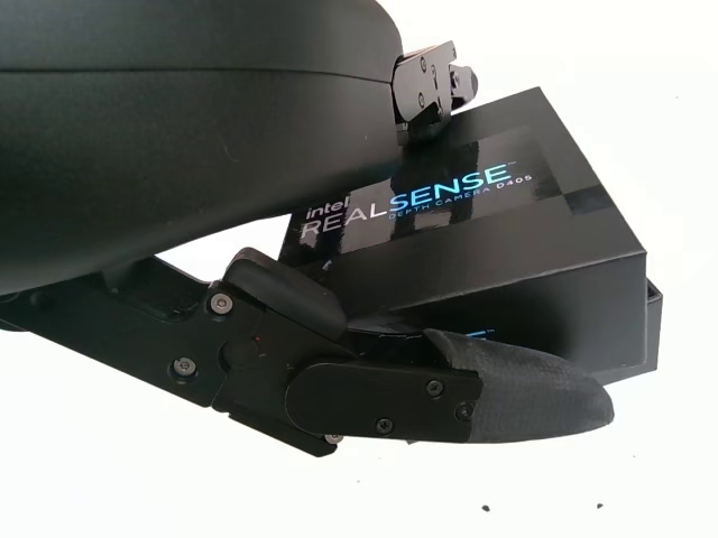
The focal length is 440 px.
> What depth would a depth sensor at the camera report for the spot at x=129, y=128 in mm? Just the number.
49
